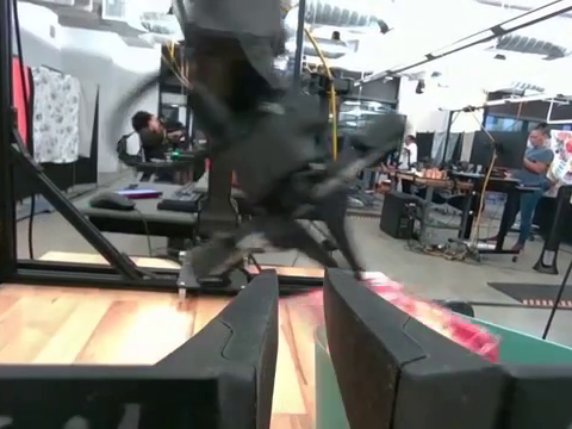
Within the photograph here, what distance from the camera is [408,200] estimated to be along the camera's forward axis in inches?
183.04

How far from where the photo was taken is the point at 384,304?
0.266 ft

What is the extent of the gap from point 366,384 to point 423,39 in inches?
212.28

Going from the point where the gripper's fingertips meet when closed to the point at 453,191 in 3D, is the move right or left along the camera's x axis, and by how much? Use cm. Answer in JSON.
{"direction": "right", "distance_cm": 191.3}

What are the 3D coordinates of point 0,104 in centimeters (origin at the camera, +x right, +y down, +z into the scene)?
(-43.8, -16.9, 56.7)

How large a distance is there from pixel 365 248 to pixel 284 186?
3915 millimetres

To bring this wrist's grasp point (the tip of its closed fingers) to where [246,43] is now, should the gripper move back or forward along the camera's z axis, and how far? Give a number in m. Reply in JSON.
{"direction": "forward", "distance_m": 0.126}

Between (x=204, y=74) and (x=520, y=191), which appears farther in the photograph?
(x=520, y=191)

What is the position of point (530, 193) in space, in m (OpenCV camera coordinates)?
(2.676, -0.228, 4.329)

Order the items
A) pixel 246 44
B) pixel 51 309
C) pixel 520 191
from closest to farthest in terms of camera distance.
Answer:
pixel 246 44, pixel 51 309, pixel 520 191

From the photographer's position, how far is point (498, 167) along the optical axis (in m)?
4.359

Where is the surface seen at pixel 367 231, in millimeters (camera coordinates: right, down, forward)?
(1004, 215, 4836)

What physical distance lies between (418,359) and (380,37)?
5313 mm

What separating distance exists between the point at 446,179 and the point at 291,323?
4381mm

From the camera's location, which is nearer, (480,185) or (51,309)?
(51,309)

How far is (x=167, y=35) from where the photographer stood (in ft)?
15.959

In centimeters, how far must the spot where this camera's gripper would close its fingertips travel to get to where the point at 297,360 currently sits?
44.2

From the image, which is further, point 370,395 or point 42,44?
point 42,44

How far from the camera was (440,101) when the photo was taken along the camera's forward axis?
5153 mm

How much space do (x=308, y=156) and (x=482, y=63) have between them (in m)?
5.656

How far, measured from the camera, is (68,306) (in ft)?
1.876

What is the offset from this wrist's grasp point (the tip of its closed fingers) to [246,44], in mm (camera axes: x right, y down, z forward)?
(-30, -124, 127)

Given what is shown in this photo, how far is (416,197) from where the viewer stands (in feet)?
15.569

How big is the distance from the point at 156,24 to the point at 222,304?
5.120m

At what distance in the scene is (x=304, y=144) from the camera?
0.271 metres

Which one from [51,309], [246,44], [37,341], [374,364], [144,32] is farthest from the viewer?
[144,32]

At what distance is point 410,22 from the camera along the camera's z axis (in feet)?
15.215
